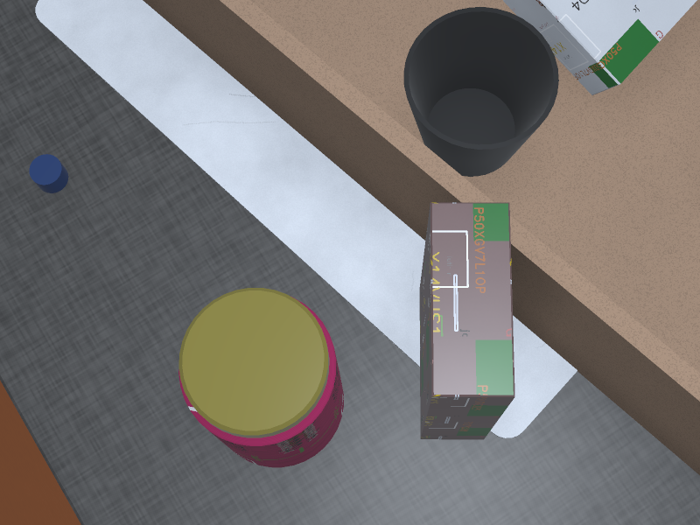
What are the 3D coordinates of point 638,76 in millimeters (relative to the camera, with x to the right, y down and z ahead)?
(190, -123, 753)

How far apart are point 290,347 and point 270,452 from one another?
0.073 metres

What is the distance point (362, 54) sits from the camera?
76.3cm

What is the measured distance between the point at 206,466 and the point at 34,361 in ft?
0.422

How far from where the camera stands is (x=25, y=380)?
0.714 metres

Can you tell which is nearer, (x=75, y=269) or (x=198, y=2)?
(x=198, y=2)

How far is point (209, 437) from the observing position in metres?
0.701

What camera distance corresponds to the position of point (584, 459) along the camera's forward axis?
69.1 centimetres

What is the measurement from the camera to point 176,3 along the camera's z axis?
2.362 feet

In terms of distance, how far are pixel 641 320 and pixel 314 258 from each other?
0.208 metres

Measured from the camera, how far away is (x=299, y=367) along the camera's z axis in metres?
0.565

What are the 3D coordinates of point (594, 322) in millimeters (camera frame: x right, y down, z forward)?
(129, 32, 604)

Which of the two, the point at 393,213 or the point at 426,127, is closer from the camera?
the point at 426,127

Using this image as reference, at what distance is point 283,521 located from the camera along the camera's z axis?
686 mm

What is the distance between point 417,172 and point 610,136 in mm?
179

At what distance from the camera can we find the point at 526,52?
27.16 inches

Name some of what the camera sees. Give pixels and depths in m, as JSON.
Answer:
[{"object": "cup", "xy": [479, 87], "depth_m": 0.747}, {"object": "jar", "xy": [262, 376], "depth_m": 0.565}]

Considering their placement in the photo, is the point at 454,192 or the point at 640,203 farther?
the point at 640,203
